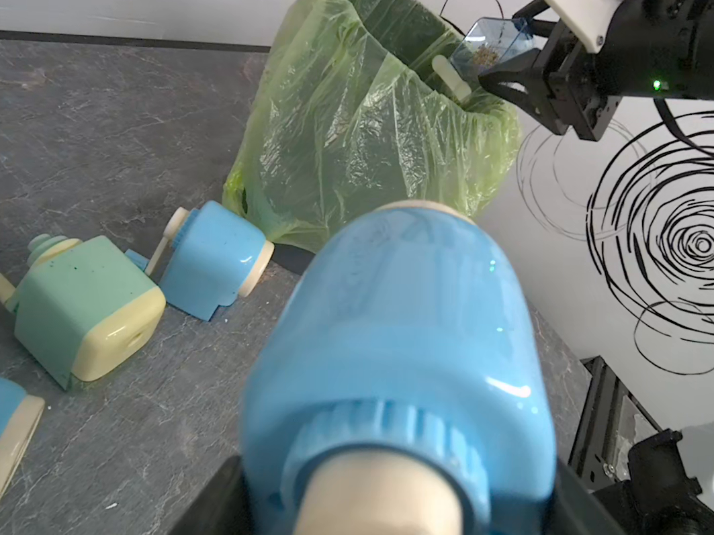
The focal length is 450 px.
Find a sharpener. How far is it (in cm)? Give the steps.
Pixel: (404, 333)
Edges: (242, 408), (549, 408)
Span in the image = 549 - 242 = 307 px
Actual span ≈ 5.1 cm
Depth = focal length × actual span / span in the image = 450 × 5.1 / 307 = 7.5 cm
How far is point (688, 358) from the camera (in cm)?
70.4
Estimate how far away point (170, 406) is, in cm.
33.7
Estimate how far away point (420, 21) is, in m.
0.482
